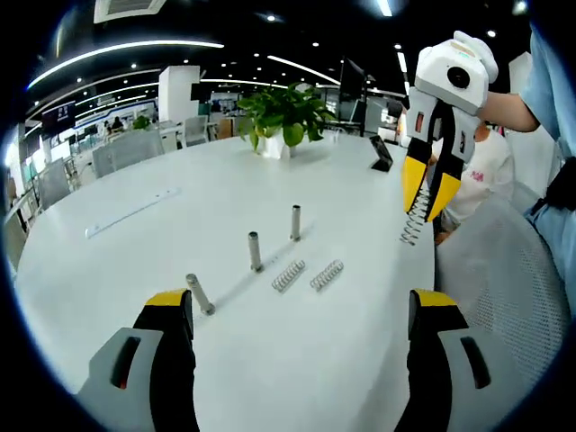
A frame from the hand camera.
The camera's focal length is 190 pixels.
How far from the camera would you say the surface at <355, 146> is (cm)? 112.1
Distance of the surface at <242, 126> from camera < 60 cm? Nope.
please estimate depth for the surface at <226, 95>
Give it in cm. 524.1
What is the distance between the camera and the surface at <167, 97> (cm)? 362.2
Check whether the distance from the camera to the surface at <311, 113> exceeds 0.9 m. Nope.
